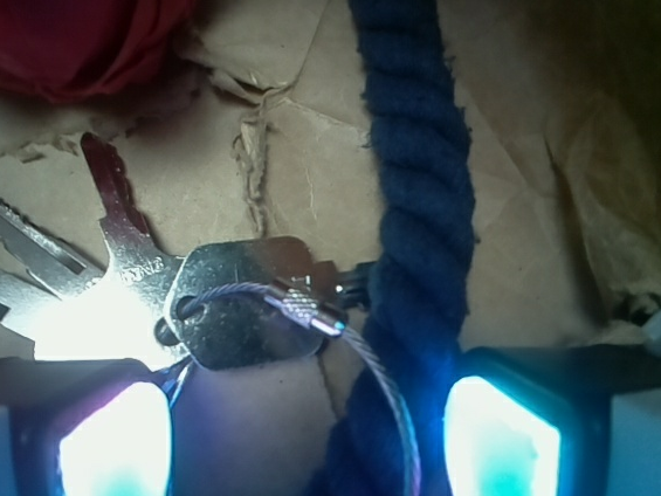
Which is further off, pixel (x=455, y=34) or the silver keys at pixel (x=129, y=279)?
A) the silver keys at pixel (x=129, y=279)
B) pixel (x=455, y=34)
B

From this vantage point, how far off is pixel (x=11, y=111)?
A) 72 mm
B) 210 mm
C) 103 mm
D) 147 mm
A

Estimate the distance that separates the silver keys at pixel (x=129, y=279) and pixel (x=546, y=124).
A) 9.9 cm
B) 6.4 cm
A

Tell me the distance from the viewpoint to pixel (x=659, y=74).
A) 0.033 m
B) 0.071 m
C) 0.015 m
B

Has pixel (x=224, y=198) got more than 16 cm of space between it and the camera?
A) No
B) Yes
A

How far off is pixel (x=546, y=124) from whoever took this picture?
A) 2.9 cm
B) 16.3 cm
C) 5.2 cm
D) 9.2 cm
D

